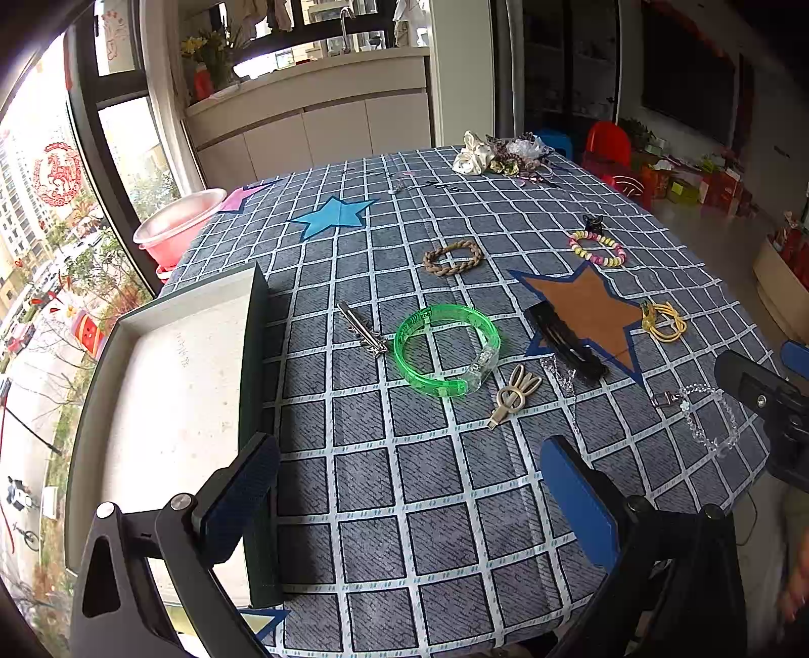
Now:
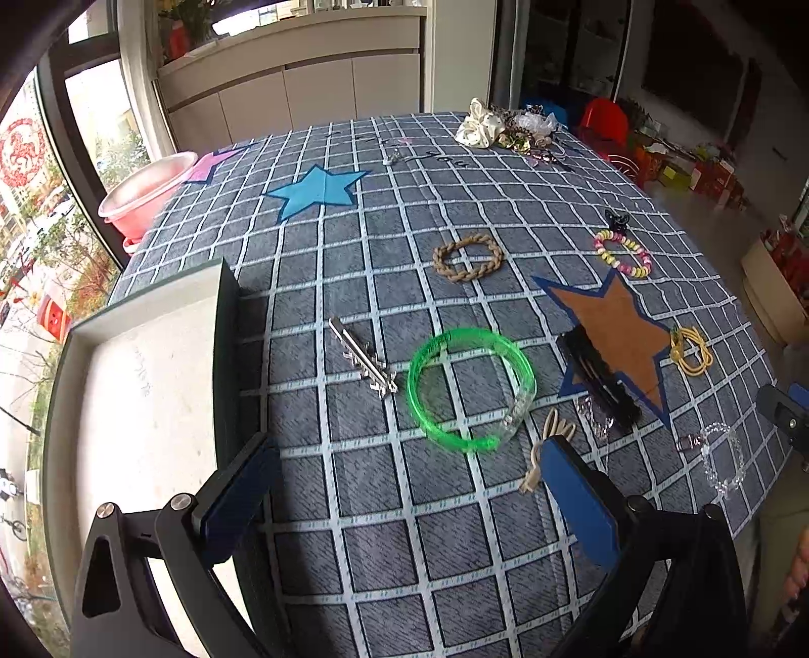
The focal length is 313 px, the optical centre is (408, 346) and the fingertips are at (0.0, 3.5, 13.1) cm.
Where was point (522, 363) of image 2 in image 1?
[490, 330]
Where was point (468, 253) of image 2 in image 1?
[453, 255]
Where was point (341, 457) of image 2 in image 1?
[339, 401]
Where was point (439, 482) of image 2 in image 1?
[417, 419]
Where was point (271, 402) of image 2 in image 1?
[288, 364]
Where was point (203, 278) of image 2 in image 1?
[239, 278]
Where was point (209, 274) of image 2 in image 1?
[245, 275]
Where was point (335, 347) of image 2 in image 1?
[342, 325]
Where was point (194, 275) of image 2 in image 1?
[232, 276]
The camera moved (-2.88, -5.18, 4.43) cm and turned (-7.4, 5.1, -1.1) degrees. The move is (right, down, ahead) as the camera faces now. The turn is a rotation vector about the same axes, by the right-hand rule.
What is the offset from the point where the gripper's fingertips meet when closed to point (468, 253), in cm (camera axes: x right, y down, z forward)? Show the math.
Match in image 1: (453, 255)
Lens distortion: small
With the camera's turn undone = (453, 255) rotated by (7.4, -5.1, 1.1) degrees = (428, 211)
Disparity in y = 211 - 253 = -42 px
Pixels from centre = 211 - 346 = -135 px
Depth = (focal length * move down - pixels from centre * move ahead) / disparity = (313 * (-5.18) - (-135) * 4.43) / (-42) = (-1621.34 - (-598.05)) / (-42) = -1023.29 / (-42) = 24.4 cm
Right of the camera ~ 4.9 cm
Down from the camera ~ -7.5 cm
Offset = (right, down, depth) - fingertips = (4.9, -7.5, 24.4) - (0.0, 3.5, 13.1) = (4.9, -11.0, 11.3) cm
Between the fingers? no
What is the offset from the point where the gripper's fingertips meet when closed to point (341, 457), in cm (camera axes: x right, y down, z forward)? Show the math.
Match in image 1: (339, 401)
Lens distortion: small
With the camera's turn undone = (339, 401) rotated by (7.4, -5.1, 1.1) degrees = (310, 359)
Disparity in y = 359 - 457 = -98 px
Pixels from centre = 359 - 346 = 13 px
Depth = (focal length * move down - pixels from centre * move ahead) / disparity = (313 * (-5.18) - 13 * 4.43) / (-98) = (-1621.34 - 57.59) / (-98) = -1678.93 / (-98) = 17.1 cm
Right of the camera ~ -3.9 cm
Down from the camera ~ 6.5 cm
Offset = (right, down, depth) - fingertips = (-3.9, 6.5, 17.1) - (0.0, 3.5, 13.1) = (-3.9, 3.0, 4.0) cm
Between the fingers? no
